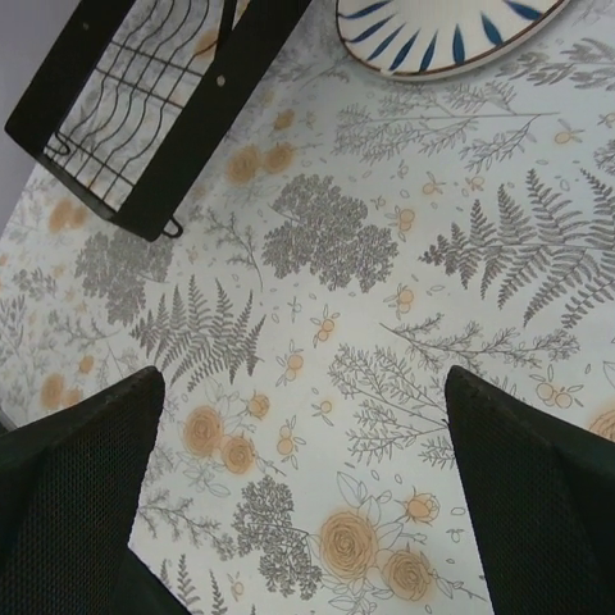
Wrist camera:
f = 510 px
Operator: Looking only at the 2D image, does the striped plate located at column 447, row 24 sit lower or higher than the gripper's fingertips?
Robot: higher
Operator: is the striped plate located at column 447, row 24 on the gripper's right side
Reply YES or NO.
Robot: YES
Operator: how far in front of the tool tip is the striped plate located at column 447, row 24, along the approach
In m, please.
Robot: 0.32 m
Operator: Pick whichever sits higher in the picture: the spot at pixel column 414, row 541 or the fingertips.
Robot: the fingertips
